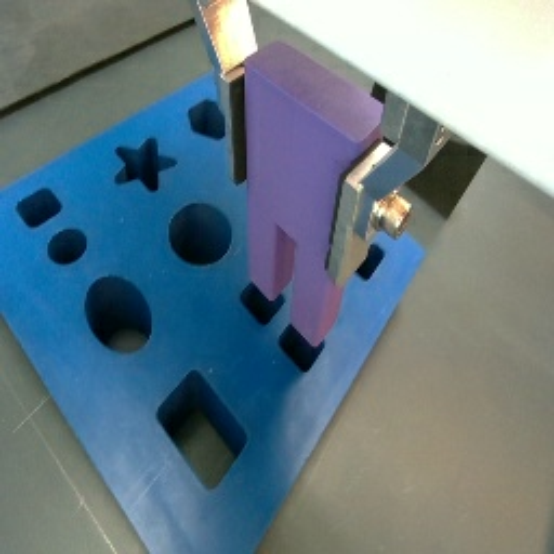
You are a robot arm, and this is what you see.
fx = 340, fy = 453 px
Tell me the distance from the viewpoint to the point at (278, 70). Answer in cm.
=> Around 12.6cm
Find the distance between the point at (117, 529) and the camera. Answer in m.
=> Around 0.191m
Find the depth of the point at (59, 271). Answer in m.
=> Around 0.201m
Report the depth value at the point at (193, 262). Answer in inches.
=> Around 11.0in
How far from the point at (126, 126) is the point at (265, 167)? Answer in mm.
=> Around 172mm
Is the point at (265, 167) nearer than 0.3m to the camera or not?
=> Yes
